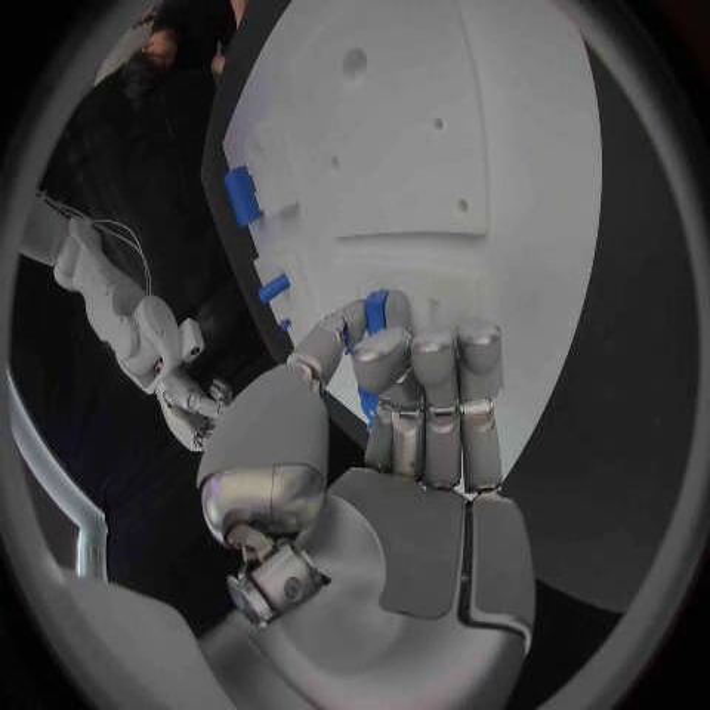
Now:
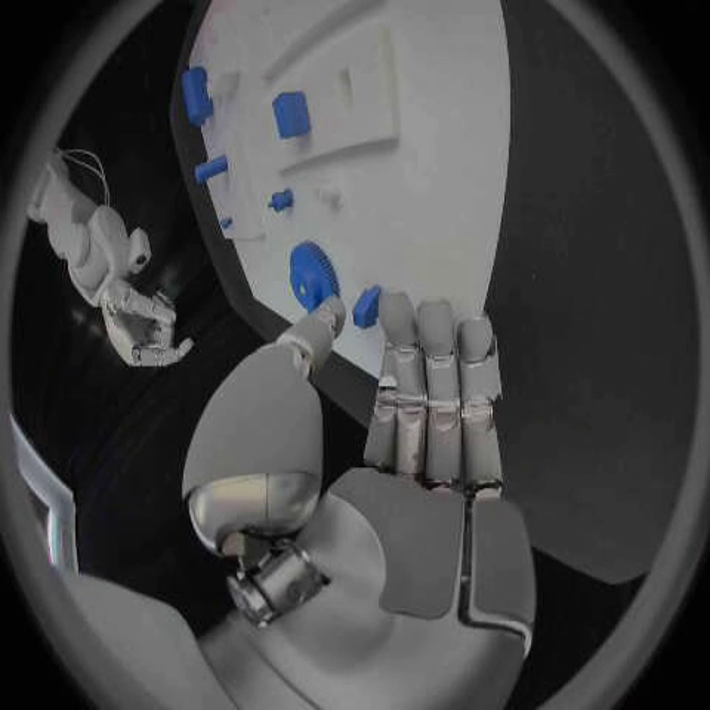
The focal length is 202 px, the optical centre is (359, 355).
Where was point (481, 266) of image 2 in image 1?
[521, 437]
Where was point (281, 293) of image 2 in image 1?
[340, 390]
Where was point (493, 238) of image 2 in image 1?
[532, 426]
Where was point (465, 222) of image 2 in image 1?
[514, 415]
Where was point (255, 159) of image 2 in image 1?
[321, 291]
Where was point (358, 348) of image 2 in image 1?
hidden
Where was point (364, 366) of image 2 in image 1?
hidden
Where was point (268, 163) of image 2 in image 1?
[338, 305]
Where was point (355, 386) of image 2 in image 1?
hidden
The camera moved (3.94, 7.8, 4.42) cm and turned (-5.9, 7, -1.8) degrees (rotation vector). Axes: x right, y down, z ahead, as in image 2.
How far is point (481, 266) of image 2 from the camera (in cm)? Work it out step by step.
Match in image 1: (521, 437)
Lens distortion: too large to triangulate
Depth by eye ≈ 9.3 cm
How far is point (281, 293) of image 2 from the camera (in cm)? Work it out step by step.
Match in image 1: (340, 390)
Lens distortion: too large to triangulate
Depth by eye ≈ 26.1 cm
